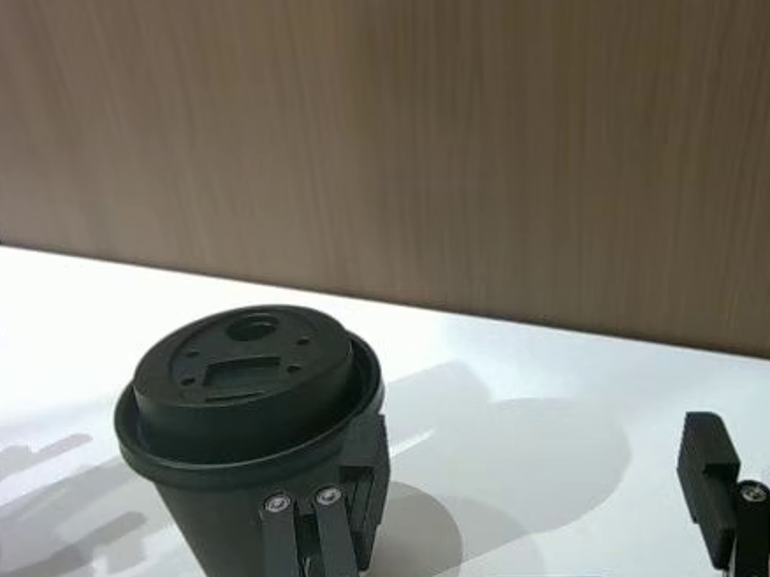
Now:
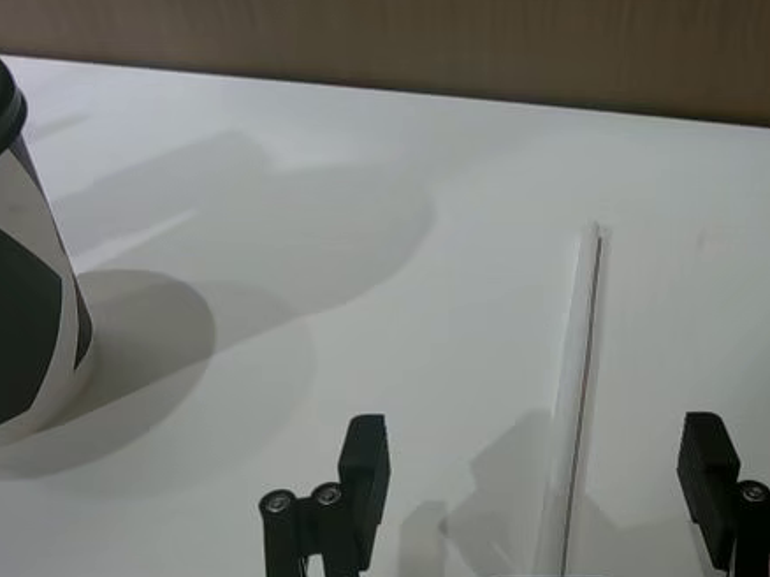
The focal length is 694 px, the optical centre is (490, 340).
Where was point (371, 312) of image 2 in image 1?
[588, 533]
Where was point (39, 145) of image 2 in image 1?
hidden
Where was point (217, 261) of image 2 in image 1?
[455, 477]
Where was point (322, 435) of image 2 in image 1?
out of view
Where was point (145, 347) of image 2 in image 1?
[406, 550]
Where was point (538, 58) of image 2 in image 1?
[712, 314]
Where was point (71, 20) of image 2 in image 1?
[329, 265]
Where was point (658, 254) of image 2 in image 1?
out of view
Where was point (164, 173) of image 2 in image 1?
[403, 395]
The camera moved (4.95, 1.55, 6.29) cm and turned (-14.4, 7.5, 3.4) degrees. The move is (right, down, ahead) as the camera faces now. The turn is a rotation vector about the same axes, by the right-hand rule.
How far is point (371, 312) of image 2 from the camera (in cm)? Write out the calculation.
Same point in image 1: (588, 533)
Lens distortion: small
Corrected for the turn = (588, 533) rotated by (14.4, -7.5, -3.4) degrees = (500, 350)
Parallax in x = 500 - 371 = 129 px
Pixels from centre = 500 - 490 = 10 px
Depth = (focal length × move right - pixels from centre × move ahead) / parallax = (694 × 4.95 - 10 × 6.29) / 129 = (3435.3 - 62.9) / 129 = 3372.4 / 129 = 26.1 cm
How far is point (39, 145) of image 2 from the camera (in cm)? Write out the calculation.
Same point in image 1: hidden, so can't triangulate
Depth by eye ≈ 33.7 cm
